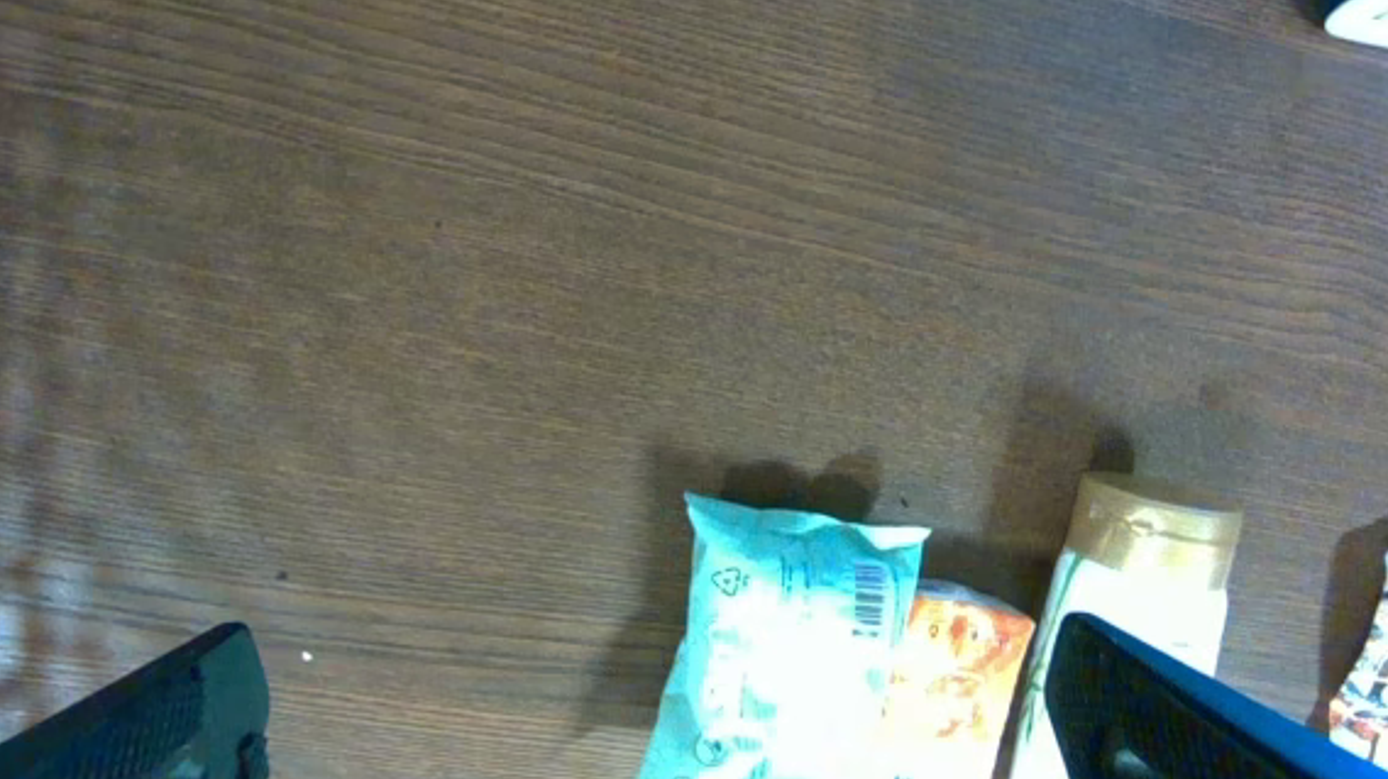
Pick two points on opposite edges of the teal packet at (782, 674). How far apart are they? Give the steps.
Real span: about 6.7 cm
Edge pixels: (678, 656), (885, 692)
Apparent span = sqrt((885 - 678)^2 + (692 - 656)^2) = 210 px
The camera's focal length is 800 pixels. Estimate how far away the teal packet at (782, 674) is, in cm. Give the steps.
Depth = focal length * real span / apparent span = 800 * 6.7 / 210 = 25.5 cm
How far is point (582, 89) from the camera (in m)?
0.258
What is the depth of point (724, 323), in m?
0.271
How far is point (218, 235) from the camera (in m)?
0.250
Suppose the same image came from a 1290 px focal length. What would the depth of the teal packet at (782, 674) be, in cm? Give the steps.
Depth = focal length * real span / apparent span = 1290 * 6.7 / 210 = 41.2 cm
